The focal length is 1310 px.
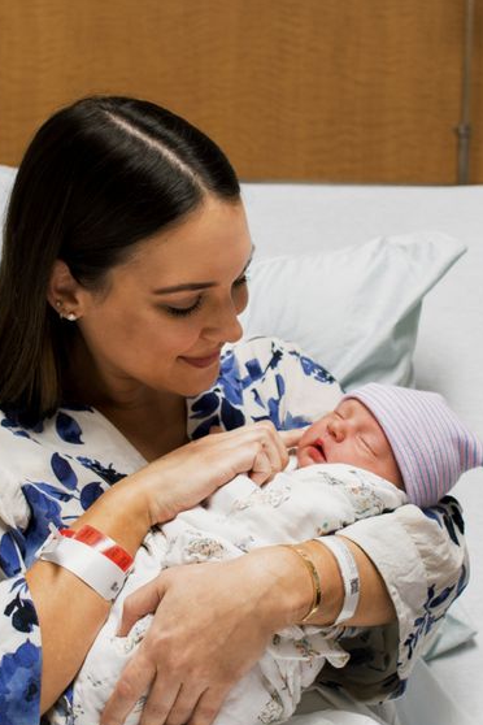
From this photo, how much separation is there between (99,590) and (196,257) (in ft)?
1.25

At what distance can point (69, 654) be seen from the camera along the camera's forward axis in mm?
1338

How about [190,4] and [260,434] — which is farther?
[190,4]

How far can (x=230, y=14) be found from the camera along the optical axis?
2923mm

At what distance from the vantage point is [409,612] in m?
1.44

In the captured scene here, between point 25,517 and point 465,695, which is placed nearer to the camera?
point 25,517

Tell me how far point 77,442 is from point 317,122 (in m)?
1.57

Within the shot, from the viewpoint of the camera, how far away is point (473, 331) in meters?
2.13

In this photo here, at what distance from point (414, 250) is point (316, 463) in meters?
0.68

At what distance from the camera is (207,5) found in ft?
9.59

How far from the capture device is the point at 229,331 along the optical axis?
151 cm

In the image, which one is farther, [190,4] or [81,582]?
[190,4]

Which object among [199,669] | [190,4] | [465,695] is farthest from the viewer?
[190,4]

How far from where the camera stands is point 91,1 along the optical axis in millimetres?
2932

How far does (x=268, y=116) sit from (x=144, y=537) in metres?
1.72

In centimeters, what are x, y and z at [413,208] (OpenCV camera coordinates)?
(30, -27, 230)

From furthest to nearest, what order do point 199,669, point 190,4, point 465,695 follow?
point 190,4
point 465,695
point 199,669

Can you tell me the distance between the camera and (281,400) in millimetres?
1781

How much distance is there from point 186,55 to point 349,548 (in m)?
1.81

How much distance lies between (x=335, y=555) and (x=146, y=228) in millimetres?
417

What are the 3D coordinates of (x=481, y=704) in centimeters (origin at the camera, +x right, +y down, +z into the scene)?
(32, 45, 174)

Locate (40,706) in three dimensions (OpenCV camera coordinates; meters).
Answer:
(-0.20, 0.35, 1.32)

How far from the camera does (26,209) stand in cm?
153
